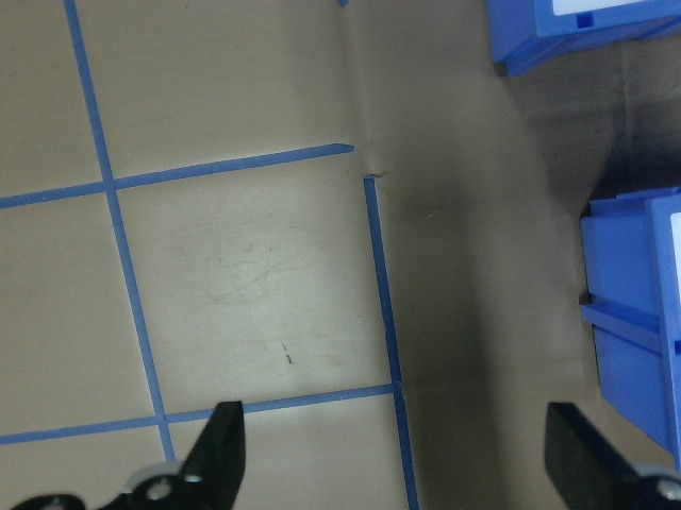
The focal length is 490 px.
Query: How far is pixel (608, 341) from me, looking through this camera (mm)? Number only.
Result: 430
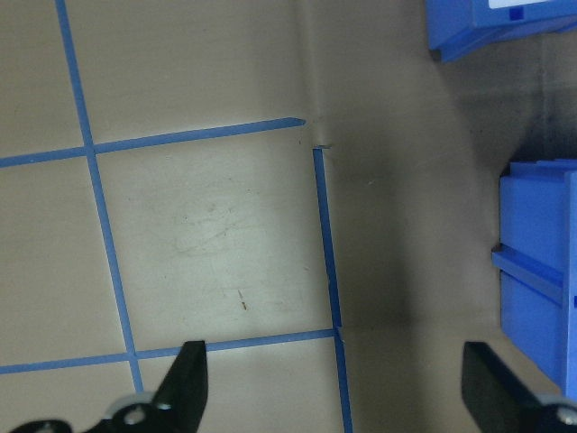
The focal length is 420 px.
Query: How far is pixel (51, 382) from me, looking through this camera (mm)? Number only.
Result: 493
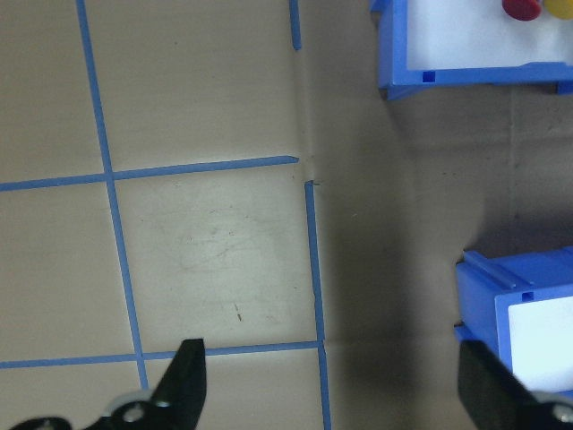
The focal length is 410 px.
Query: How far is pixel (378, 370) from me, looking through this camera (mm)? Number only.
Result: 535
